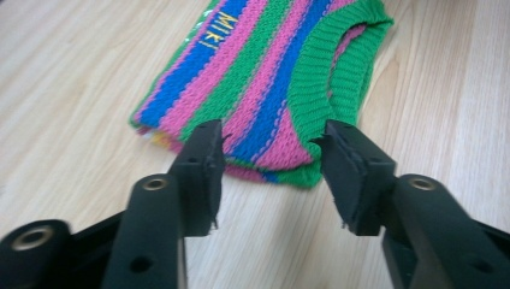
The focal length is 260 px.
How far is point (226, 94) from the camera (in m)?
0.16
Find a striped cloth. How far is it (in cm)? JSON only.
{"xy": [268, 70], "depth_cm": 16.2}
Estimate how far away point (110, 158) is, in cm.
18.4
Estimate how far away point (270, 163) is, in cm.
13.9
